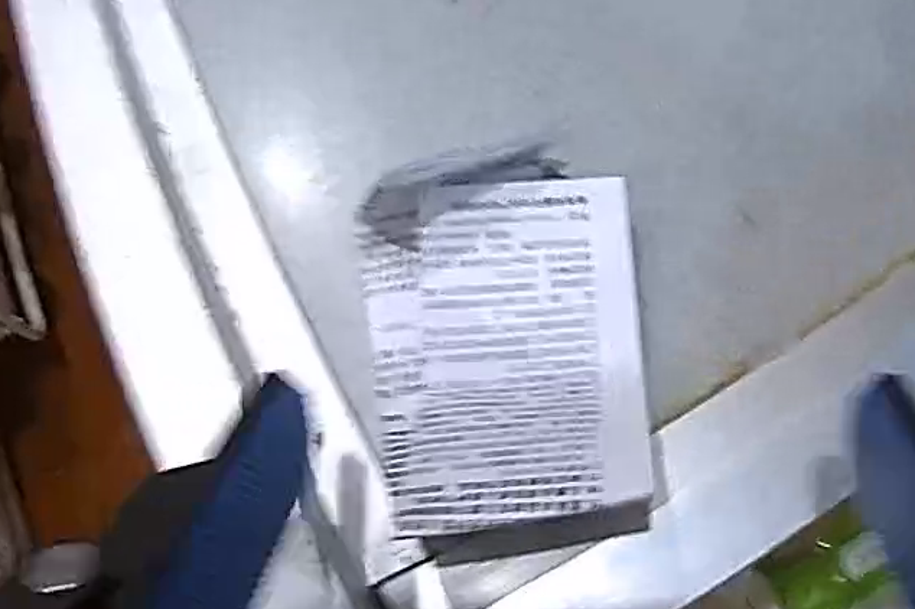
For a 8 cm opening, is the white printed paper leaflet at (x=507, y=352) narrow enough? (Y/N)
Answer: Y
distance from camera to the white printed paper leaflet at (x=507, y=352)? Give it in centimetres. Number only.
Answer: 15.0
